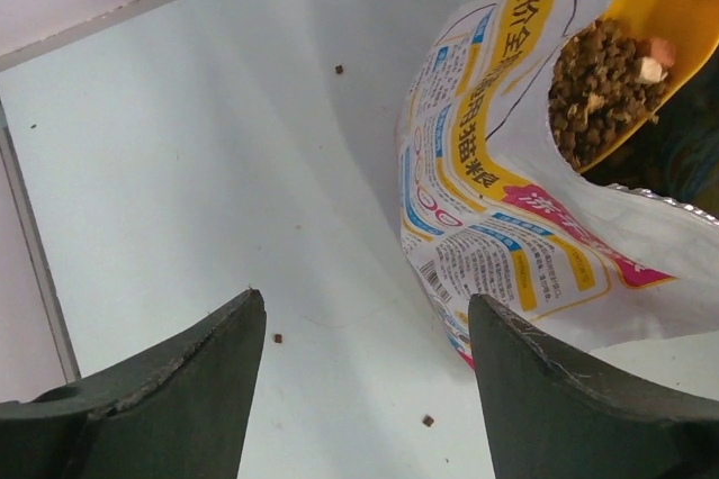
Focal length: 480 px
The fingertips would come level with the bag at (519, 220) after a forward move of 9.1 cm.
For the fingers to line up with the scoop at (676, 18), the hand should shift 17.1 cm right.
With respect to the fingers, the bag at (519, 220) is located on the right.
